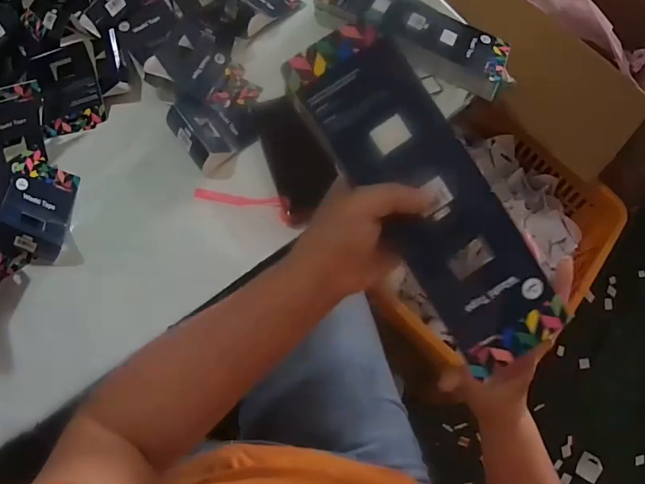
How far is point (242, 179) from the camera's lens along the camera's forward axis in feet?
1.800

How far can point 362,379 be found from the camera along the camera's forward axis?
20.19 inches

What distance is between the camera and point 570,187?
2.943 feet

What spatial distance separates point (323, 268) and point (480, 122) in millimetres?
844

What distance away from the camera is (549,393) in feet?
3.555

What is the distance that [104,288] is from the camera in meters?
0.494

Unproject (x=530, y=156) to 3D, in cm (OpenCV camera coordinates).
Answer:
(43.8, -16.8, 94.4)

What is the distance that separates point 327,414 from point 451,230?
25.8 centimetres

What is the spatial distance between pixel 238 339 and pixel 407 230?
141 millimetres

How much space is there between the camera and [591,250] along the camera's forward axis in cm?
85.9

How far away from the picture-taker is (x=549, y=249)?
88.5cm

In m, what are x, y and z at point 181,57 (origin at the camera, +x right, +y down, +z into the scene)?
(-0.177, -0.230, 0.561)

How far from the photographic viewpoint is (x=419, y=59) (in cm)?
59.3

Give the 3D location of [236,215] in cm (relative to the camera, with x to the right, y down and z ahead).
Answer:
(-9.5, -2.9, 53.3)

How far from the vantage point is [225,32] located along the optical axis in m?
0.584

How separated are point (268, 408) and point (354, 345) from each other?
118mm
